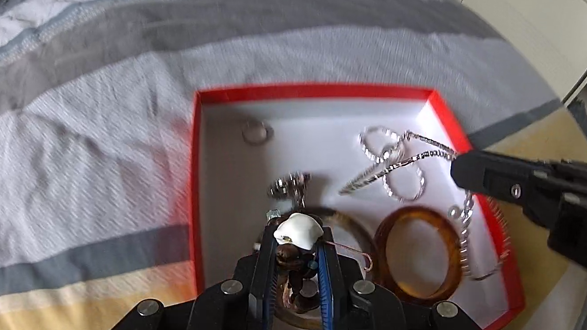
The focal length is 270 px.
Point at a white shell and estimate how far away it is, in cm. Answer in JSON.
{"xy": [298, 229], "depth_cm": 9.9}
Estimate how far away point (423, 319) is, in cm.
6.6
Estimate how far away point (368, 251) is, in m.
0.167
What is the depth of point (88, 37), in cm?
24.3
